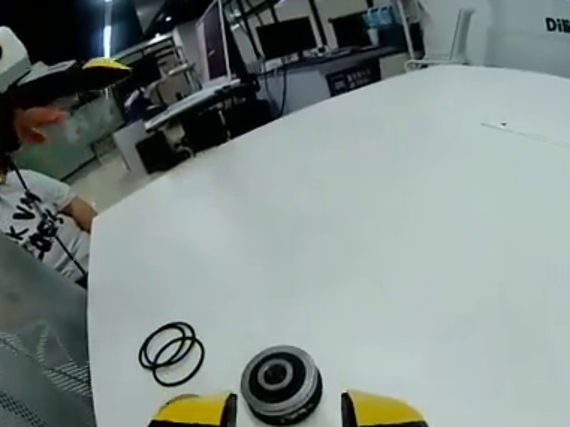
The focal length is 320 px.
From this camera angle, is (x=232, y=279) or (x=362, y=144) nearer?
(x=232, y=279)

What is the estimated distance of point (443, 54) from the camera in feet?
6.74

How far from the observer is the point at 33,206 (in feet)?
2.41

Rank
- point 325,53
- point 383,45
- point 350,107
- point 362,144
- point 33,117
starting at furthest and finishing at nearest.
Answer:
point 325,53 → point 383,45 → point 350,107 → point 362,144 → point 33,117

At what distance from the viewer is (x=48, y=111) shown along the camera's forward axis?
244mm

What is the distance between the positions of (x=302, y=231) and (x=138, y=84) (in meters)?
3.92

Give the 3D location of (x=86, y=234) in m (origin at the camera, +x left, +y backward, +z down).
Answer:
(0.649, -0.888, 0.054)

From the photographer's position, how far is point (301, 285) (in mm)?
229

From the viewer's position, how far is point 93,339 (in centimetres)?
24.1

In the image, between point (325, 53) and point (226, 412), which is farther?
point (325, 53)

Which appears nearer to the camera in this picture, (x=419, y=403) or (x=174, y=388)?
(x=419, y=403)

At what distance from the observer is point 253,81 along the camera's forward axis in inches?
33.52

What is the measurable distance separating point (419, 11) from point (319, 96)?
118.2 centimetres

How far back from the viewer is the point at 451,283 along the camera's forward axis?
0.18 m

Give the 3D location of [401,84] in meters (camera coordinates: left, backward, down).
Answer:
(-0.307, -0.754, -0.347)

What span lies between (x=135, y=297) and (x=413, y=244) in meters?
0.26

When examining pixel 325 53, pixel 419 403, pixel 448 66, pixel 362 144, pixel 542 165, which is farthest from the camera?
pixel 325 53

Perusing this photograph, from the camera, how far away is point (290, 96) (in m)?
2.32

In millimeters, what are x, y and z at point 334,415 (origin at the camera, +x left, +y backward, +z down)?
(-26, -136, 101)

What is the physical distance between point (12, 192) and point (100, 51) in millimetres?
5121

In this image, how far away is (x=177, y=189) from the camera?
0.51m

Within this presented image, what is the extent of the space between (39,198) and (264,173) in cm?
78.7

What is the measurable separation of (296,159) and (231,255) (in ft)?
0.70
